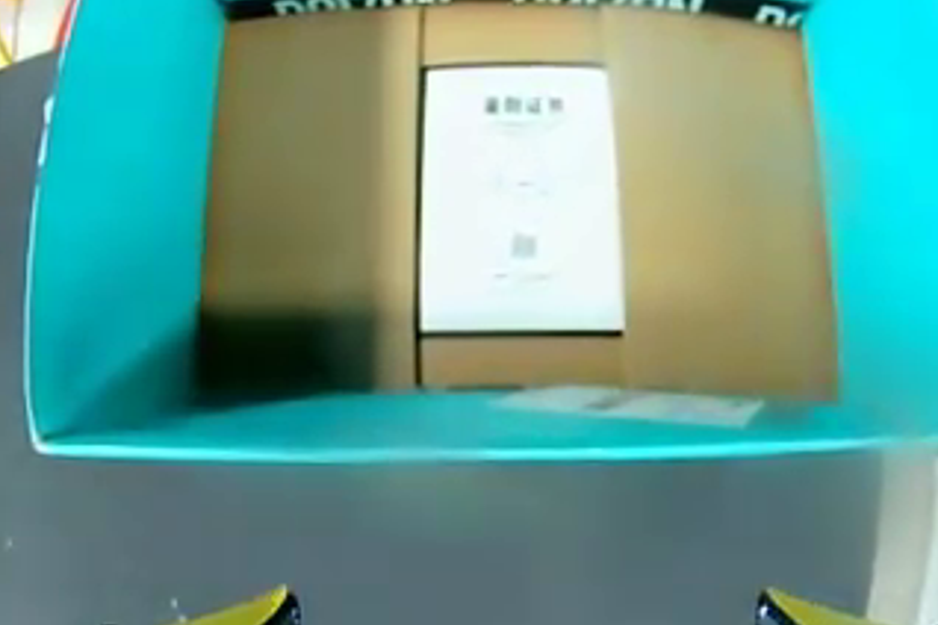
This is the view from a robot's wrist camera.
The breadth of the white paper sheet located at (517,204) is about 11.4 centimetres.
